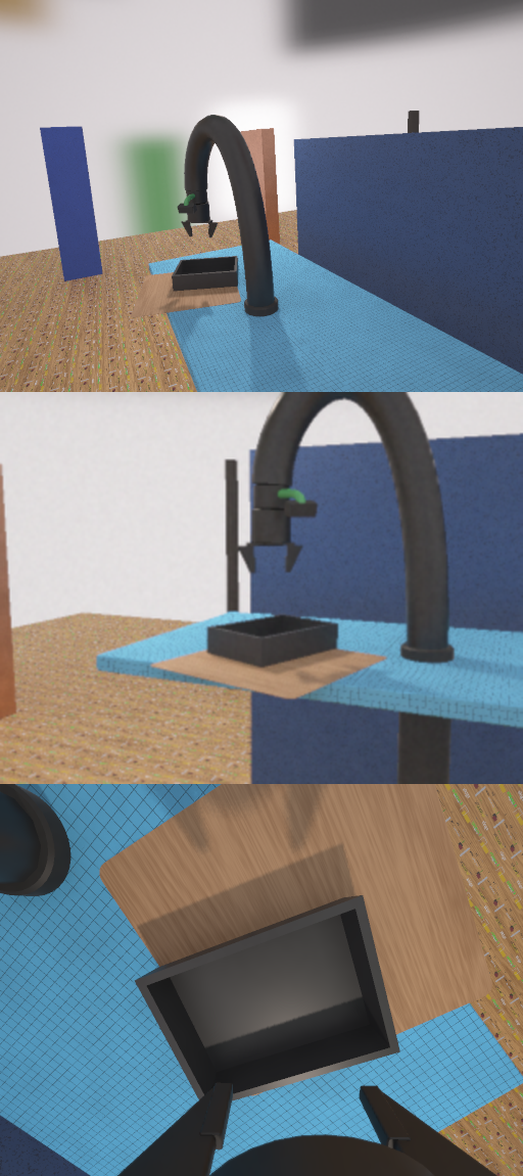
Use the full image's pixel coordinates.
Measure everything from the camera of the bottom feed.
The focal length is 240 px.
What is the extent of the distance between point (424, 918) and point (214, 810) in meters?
0.216

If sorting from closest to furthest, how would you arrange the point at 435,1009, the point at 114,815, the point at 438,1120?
the point at 114,815, the point at 435,1009, the point at 438,1120

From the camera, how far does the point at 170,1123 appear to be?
310 millimetres

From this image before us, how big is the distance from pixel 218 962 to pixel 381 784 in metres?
0.208

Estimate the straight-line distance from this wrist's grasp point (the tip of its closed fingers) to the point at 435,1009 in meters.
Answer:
0.221

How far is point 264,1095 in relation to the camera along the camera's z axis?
0.295 metres

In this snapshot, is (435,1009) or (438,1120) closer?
(435,1009)

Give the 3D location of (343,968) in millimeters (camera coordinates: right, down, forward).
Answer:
(83, -12, 244)

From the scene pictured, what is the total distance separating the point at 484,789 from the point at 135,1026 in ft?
4.826

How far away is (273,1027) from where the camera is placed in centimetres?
26.4

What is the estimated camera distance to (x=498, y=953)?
1141mm

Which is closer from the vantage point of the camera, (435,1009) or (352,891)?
(352,891)

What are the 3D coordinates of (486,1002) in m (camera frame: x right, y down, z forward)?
(1.126, 0.110, 1.210)

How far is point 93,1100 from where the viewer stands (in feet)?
0.989

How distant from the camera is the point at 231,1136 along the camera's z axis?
0.315 m

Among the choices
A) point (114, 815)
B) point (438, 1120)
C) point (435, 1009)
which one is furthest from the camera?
point (438, 1120)

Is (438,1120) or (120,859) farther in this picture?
(438,1120)

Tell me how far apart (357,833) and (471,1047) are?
260 millimetres

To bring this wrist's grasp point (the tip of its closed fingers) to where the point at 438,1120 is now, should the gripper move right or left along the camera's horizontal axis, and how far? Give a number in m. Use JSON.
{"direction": "right", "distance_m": 0.204}

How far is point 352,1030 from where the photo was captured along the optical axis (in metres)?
0.262

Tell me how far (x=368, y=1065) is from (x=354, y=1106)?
0.195 ft

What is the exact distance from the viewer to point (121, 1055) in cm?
28.2

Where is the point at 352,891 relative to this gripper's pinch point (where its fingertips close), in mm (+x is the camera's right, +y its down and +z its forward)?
(68, -136, 109)

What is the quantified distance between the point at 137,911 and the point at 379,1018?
0.818 feet

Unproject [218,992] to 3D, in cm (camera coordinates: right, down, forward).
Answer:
(-4.5, 1.3, 25.4)

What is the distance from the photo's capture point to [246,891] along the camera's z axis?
22.7 centimetres
